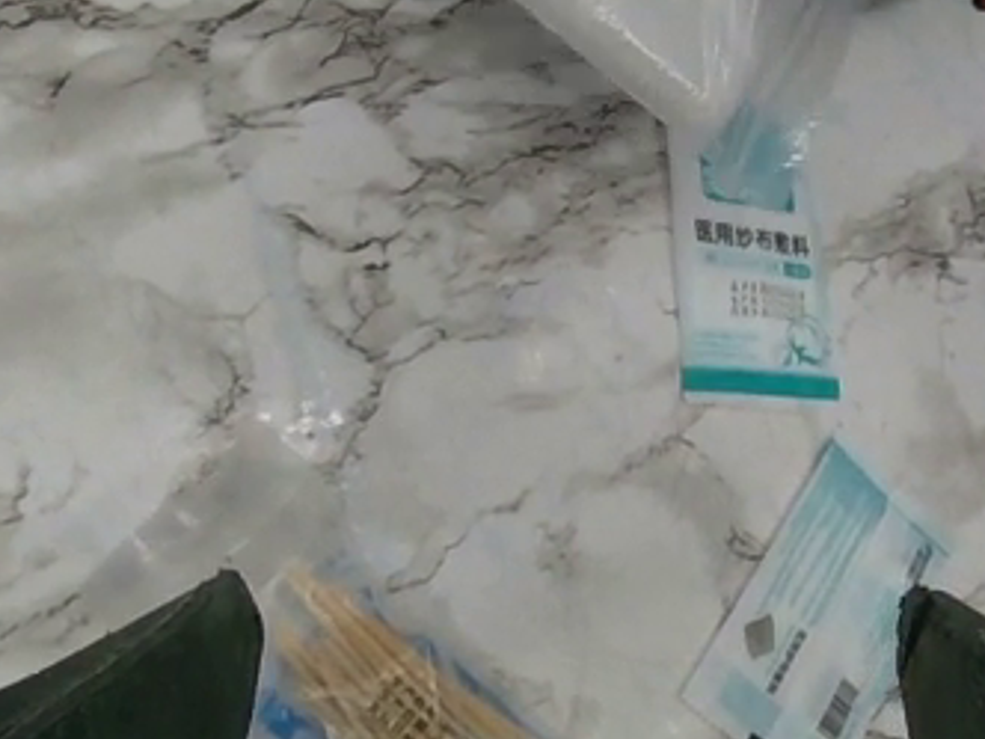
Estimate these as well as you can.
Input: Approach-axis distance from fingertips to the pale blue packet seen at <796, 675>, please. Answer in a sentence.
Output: I'd say 9.4 cm.
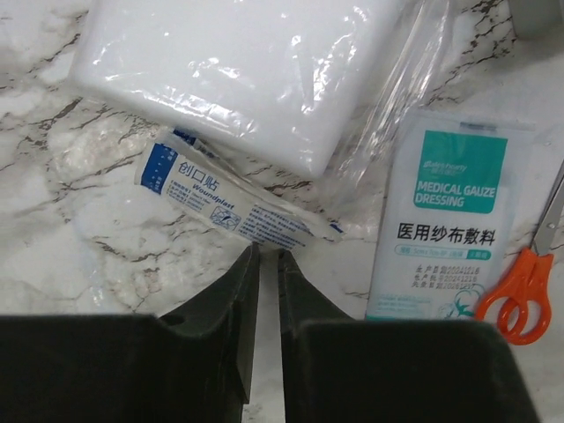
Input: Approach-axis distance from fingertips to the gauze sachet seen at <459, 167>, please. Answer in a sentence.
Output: I'd say 2.6 cm.
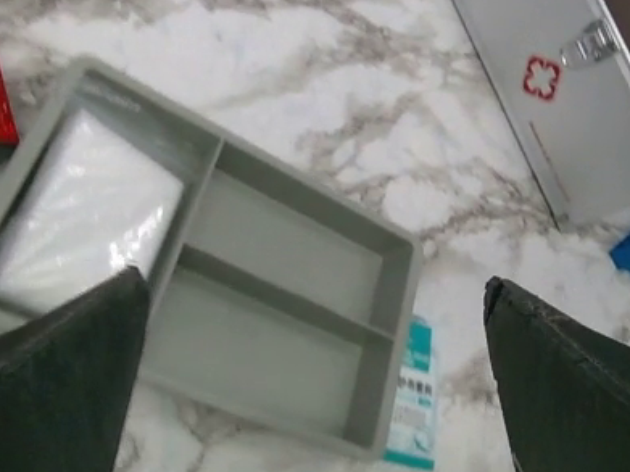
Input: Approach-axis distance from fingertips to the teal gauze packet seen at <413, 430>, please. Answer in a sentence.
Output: I'd say 7.2 cm.
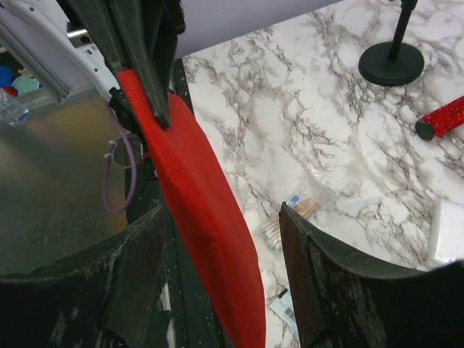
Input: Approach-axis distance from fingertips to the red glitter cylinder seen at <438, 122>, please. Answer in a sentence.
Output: I'd say 25.7 cm.
